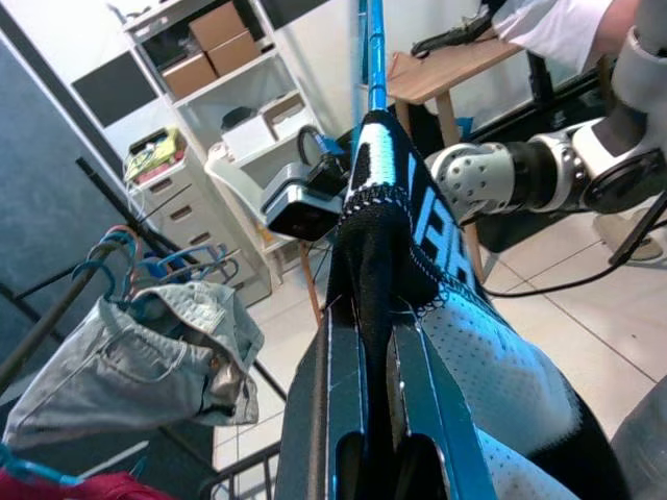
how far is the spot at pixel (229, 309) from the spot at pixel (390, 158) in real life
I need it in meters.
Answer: They're about 0.637m apart.
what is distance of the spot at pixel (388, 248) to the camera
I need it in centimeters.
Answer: About 8.7cm from the camera.
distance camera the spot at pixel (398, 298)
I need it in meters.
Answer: It's 0.090m away.
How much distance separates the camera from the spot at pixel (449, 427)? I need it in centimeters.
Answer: Maybe 6.7cm.
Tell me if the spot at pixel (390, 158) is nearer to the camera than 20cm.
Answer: Yes.
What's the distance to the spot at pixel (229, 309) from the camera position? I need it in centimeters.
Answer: Roughly 70.4cm from the viewpoint.
